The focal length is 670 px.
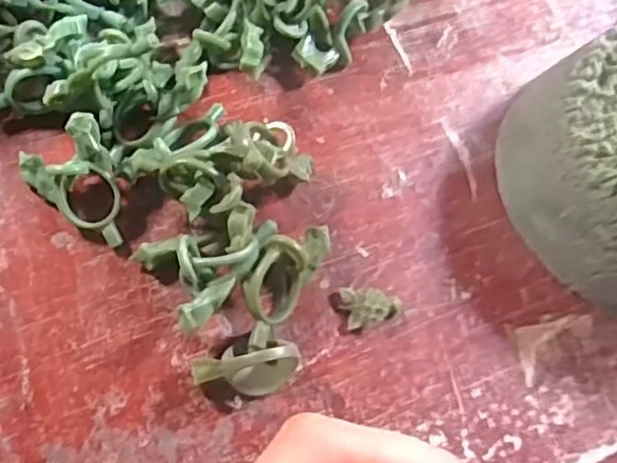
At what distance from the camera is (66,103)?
22.6 cm

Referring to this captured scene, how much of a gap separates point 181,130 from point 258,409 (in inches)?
4.01

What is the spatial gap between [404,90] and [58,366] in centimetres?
17.1

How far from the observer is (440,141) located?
0.280 meters

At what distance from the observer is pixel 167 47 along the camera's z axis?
0.883 ft

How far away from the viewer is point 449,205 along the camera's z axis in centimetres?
27.2

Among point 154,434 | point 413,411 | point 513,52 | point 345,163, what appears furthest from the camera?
point 513,52

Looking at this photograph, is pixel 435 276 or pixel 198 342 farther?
pixel 435 276

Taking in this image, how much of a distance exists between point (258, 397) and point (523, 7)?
199 mm

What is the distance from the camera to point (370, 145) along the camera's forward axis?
0.894ft

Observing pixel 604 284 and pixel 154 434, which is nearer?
pixel 154 434

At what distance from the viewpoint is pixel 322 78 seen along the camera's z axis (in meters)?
0.279

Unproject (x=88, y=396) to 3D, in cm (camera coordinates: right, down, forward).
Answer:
(-7.2, 5.5, 21.6)

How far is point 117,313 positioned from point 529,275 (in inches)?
5.69

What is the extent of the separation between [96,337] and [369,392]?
0.300 ft

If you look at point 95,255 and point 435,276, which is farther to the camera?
point 435,276

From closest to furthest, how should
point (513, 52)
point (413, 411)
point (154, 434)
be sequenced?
1. point (154, 434)
2. point (413, 411)
3. point (513, 52)

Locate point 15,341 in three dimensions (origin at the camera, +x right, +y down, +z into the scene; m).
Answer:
(-0.098, 0.038, 0.216)

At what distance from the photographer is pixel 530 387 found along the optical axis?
0.833 feet

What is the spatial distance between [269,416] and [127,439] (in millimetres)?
46

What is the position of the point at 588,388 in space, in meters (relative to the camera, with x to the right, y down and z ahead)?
(0.085, 0.050, 0.259)

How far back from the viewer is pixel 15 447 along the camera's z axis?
0.205 metres

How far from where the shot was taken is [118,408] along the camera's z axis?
0.715ft
